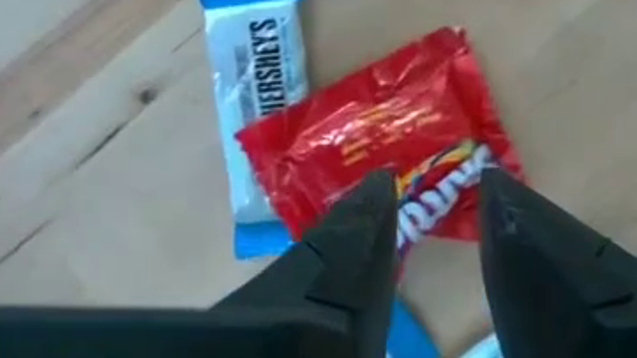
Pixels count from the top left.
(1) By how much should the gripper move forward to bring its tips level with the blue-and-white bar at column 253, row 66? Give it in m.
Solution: 0.080 metres
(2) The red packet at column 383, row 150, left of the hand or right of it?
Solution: left
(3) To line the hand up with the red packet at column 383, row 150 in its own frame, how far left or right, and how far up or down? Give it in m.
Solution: 0.012 metres left / 0.023 metres down
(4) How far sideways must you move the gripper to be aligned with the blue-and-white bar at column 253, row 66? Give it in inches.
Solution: 2.1 inches left
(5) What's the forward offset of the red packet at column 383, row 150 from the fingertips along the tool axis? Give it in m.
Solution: 0.069 metres
